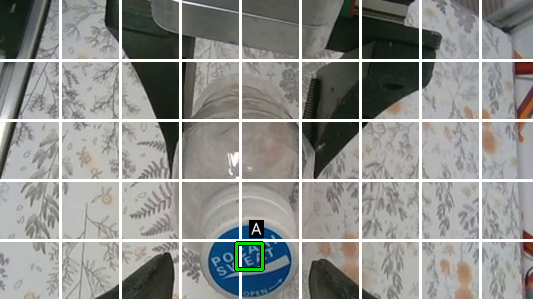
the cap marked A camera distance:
13.0 centimetres
